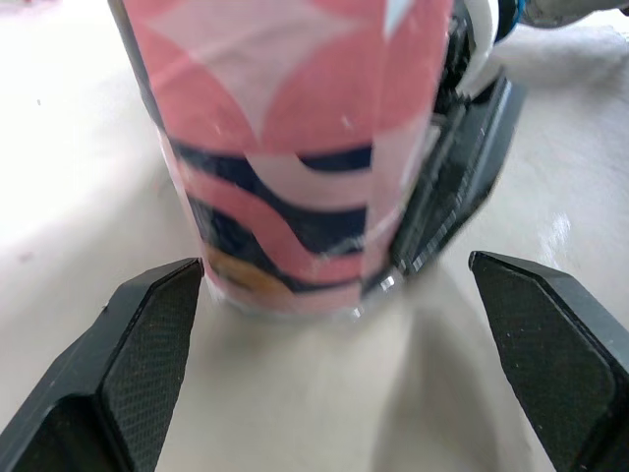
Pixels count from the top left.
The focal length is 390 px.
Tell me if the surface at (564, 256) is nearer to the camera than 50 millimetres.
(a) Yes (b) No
b
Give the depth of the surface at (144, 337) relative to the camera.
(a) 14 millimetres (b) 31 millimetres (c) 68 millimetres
c
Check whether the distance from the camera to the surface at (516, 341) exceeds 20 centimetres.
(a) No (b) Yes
a
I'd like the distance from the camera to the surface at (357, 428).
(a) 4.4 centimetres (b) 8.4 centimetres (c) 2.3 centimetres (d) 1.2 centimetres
b
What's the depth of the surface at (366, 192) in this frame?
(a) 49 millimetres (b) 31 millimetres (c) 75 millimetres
c
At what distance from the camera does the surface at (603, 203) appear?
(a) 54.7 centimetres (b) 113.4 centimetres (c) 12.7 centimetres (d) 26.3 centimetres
c
